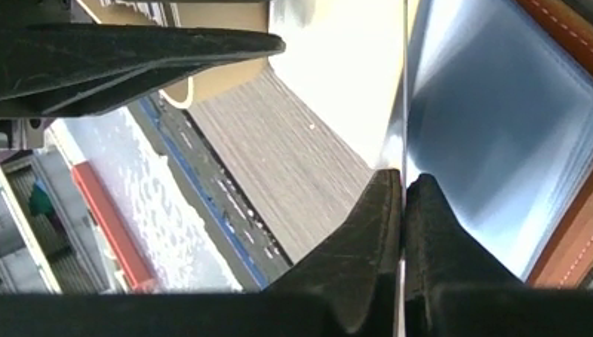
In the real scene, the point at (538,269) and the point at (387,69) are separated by 7 cm, point to point.
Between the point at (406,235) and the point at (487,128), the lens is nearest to the point at (406,235).
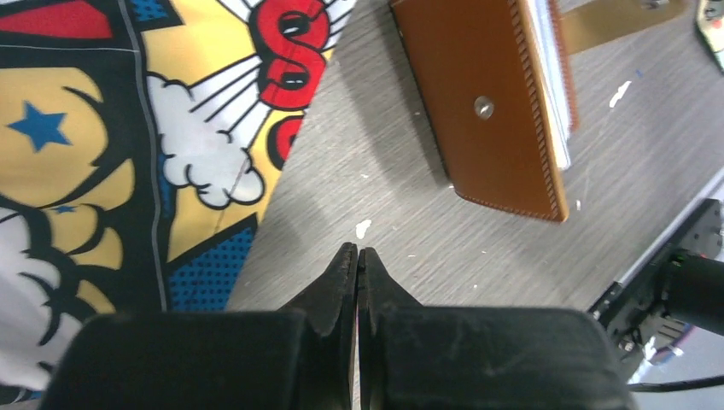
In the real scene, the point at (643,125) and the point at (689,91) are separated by 7 cm, point to point.
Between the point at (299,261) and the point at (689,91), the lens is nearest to the point at (299,261).
